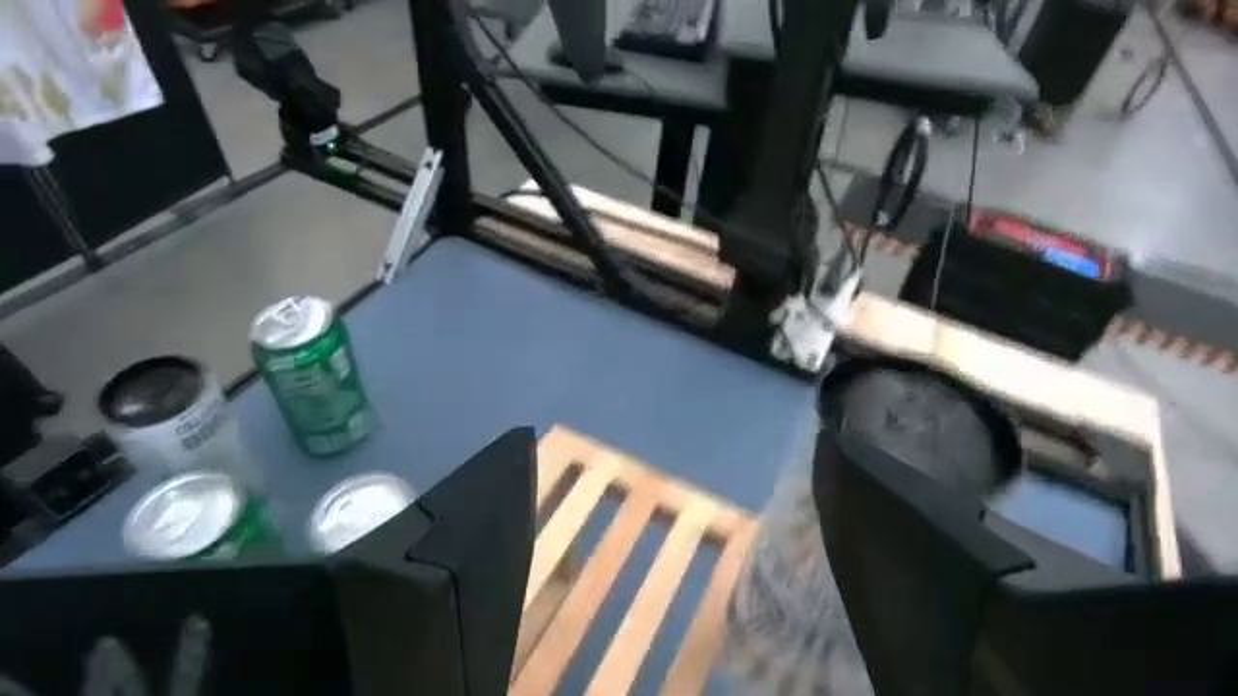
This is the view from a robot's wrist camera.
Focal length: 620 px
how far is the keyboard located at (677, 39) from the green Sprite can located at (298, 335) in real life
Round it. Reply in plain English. Approximately 81 cm.
